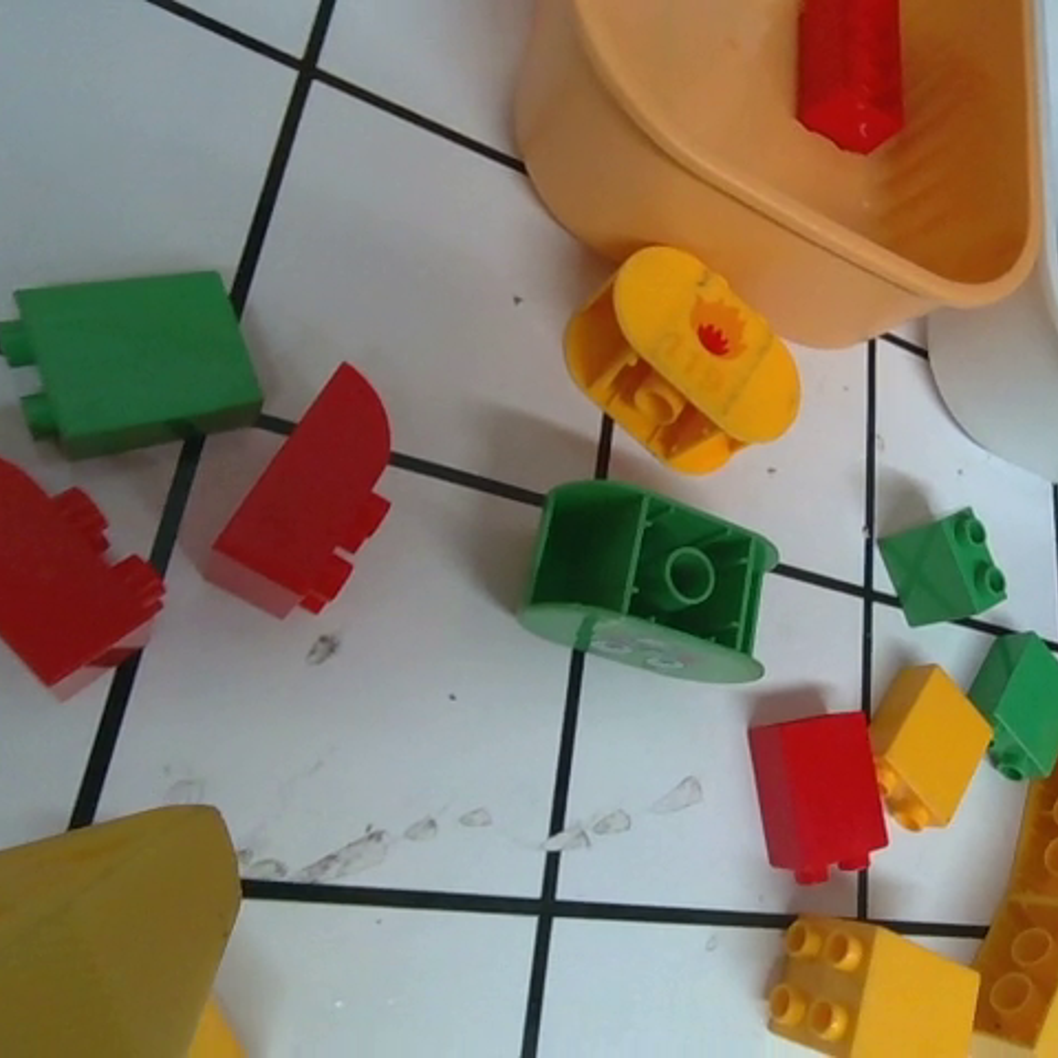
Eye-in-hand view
Input: How long is the red lego at column 314, row 505 physically? Reply in plain English.
Output: The longest visible dimension of the red lego at column 314, row 505 is 1.9 inches.
Input: 2 inches: is the red lego at column 314, row 505 wider than that?
Output: no
Input: depth check: the yellow lego at column 671, row 353 vs the red lego at column 314, row 505, which is farther
Reply in plain English.
Output: Out of the yellow lego at column 671, row 353 and the red lego at column 314, row 505, the one further from the camera is the yellow lego.
Input: So how far away from us is the orange bin in this picture? Reply in plain English.
Output: The estimated depth of the orange bin from the camera is 7.8 inches.
